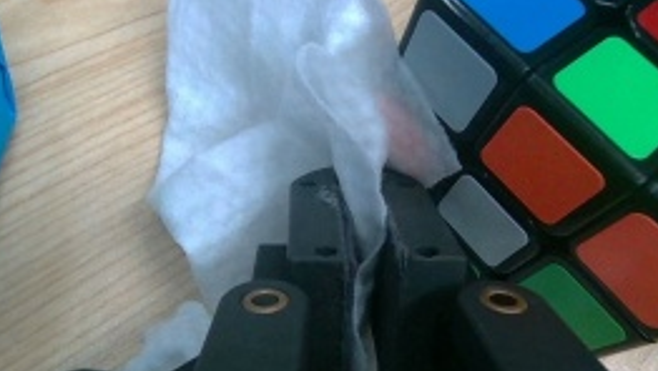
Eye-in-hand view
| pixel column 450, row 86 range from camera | 7.9 cm |
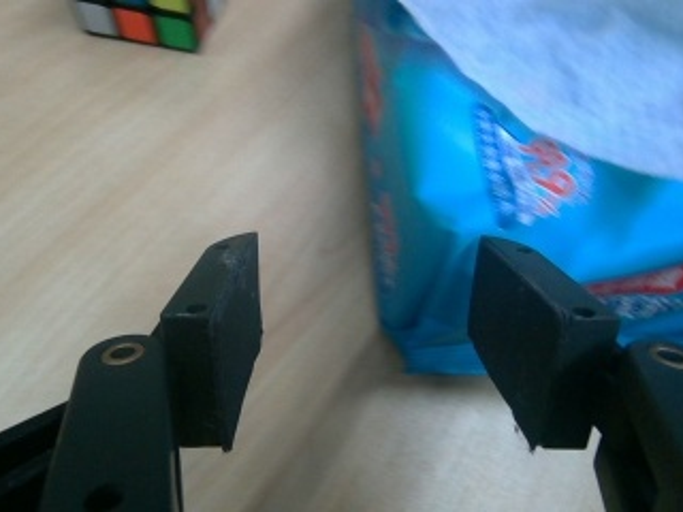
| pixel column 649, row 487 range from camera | 6.4 cm |
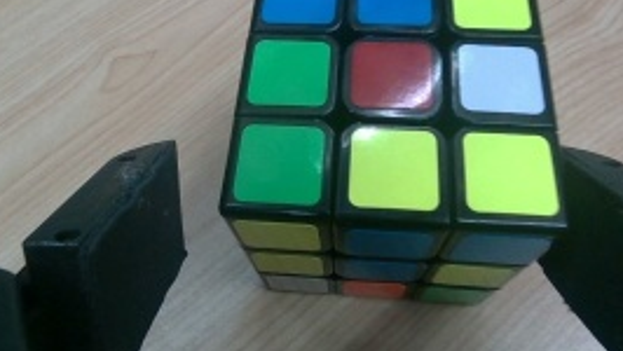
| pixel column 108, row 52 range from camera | 16.9 cm |
